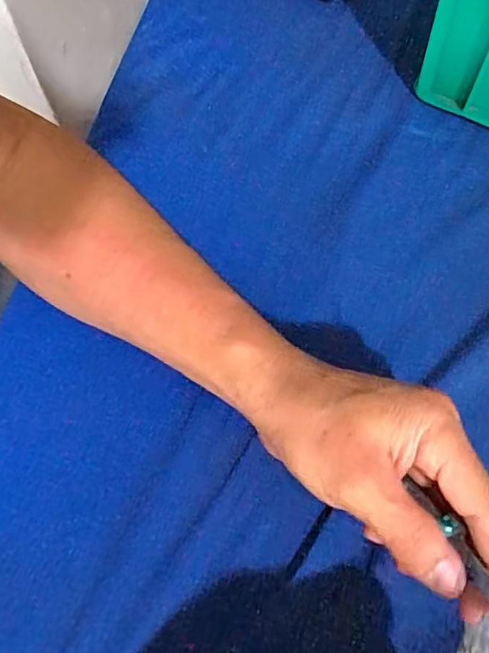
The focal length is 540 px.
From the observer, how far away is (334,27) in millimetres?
470

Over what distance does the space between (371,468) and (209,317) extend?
0.112 metres

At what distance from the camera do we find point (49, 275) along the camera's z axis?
1.058 feet

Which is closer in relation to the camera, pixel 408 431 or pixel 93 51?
pixel 408 431

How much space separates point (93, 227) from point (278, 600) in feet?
0.718

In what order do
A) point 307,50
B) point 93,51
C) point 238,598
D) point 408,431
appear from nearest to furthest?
point 408,431
point 238,598
point 307,50
point 93,51

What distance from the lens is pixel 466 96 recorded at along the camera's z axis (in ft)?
1.333

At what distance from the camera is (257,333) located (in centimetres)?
28.7

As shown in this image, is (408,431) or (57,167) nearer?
(408,431)

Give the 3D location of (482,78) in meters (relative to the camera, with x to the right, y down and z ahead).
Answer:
(0.189, -0.197, 0.385)

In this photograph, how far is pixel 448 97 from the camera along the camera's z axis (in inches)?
16.33

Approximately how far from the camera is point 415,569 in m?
0.244

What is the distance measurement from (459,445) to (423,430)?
0.055ft

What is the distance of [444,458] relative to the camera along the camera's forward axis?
241mm

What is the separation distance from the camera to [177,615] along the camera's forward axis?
1.007 ft

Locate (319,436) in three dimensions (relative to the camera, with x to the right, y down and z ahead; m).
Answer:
(0.035, 0.047, 0.251)

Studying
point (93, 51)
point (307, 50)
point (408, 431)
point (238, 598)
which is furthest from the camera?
point (93, 51)

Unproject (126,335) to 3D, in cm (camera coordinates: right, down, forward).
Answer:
(-6.6, 0.2, 32.0)

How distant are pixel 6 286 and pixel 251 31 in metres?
0.321

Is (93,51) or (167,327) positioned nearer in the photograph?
(167,327)

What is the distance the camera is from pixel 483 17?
340 millimetres

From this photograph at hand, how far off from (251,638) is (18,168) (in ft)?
0.909

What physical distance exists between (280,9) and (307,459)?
17.27 inches
